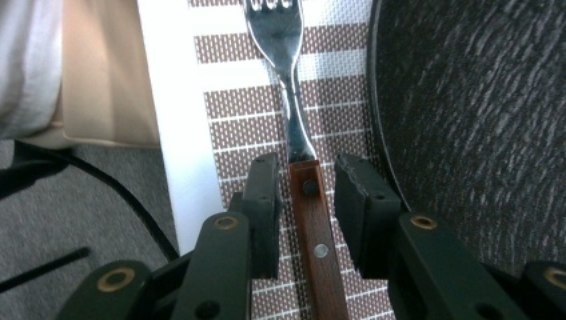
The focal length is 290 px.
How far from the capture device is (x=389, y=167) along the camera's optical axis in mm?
108

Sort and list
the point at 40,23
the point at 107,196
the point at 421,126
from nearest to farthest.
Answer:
the point at 421,126 < the point at 40,23 < the point at 107,196

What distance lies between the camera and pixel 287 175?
0.125 m

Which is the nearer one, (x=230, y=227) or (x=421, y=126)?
(x=230, y=227)

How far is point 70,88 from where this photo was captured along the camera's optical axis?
197 millimetres

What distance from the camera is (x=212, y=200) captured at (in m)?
0.123

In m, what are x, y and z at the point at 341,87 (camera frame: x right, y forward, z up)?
(0.026, 0.128, 0.032)

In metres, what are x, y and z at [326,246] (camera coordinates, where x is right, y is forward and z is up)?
(0.015, 0.098, -0.029)

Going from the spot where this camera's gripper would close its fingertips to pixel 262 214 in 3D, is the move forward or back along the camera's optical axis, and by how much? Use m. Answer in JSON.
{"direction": "back", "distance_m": 0.040}

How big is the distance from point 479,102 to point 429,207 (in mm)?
54

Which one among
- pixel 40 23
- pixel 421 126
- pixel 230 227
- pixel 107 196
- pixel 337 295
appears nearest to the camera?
pixel 230 227

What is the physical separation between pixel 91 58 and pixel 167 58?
114 millimetres

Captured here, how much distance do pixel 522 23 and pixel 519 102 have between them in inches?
1.38

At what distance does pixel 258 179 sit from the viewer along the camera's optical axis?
0.083 metres

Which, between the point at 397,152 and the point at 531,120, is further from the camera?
the point at 531,120

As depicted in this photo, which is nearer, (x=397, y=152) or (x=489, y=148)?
(x=397, y=152)

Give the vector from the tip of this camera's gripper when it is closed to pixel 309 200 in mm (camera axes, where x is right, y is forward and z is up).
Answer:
(0, -15, -7)

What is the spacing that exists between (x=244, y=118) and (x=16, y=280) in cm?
84.4

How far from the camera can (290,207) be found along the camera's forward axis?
0.408 ft

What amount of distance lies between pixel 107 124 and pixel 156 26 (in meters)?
0.132

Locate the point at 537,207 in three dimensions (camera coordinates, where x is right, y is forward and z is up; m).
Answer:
(0.121, 0.137, -0.023)

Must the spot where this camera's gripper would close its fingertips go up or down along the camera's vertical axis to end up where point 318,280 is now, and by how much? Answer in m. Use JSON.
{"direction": "down", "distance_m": 0.034}

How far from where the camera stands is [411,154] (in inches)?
4.54

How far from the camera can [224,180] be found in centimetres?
12.3

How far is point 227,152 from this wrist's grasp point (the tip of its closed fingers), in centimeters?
3.5

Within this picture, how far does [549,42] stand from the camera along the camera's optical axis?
0.134 metres

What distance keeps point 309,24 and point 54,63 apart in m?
0.174
